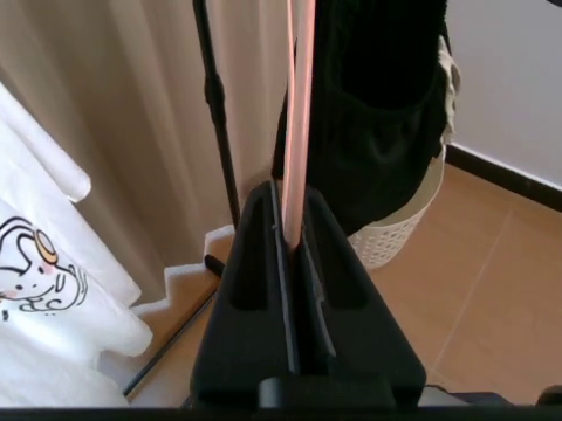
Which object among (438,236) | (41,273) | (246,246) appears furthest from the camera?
(438,236)

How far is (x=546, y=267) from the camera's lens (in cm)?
130.9

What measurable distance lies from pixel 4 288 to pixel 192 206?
2.402ft

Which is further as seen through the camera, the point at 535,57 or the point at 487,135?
the point at 487,135

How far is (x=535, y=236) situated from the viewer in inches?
54.38

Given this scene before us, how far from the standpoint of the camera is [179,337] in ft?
3.87

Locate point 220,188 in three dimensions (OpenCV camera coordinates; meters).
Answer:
(-0.202, -0.074, 1.281)

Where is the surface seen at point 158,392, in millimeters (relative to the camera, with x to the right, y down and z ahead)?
(-352, 524, 1082)

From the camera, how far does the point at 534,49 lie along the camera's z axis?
119.0 cm

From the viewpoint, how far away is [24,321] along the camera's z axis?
524mm

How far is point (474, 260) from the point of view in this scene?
1.33 metres

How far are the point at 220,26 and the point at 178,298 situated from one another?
2.772 ft

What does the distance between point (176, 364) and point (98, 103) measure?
780mm

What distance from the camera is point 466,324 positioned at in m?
1.19

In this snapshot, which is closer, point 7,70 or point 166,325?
point 7,70

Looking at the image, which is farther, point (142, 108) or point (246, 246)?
point (142, 108)

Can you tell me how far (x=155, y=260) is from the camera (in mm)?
1166

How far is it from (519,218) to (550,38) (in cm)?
60.1

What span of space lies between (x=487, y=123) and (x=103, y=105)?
1.29 m

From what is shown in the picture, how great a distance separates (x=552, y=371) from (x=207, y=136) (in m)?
1.16

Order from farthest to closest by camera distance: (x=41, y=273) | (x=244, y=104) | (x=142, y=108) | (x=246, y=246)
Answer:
(x=244, y=104), (x=142, y=108), (x=41, y=273), (x=246, y=246)

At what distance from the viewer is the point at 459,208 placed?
4.809 feet

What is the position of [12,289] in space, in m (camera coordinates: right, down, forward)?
(-0.347, 0.102, 0.473)
